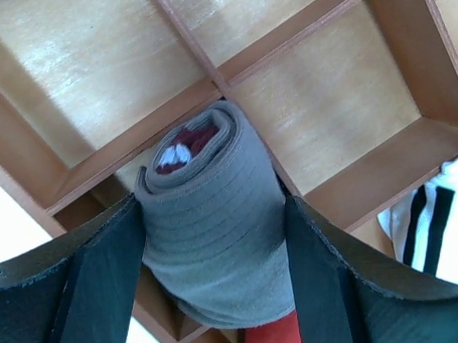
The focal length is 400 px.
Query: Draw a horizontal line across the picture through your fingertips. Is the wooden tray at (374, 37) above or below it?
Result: In the picture, the wooden tray at (374, 37) is above the fingertips.
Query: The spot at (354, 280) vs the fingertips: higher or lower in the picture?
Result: In the picture, the spot at (354, 280) appears lower than the fingertips.
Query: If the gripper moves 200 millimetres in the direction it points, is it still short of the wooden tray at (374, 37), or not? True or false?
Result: false
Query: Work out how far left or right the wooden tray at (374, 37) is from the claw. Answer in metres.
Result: Roughly 0.077 metres right.
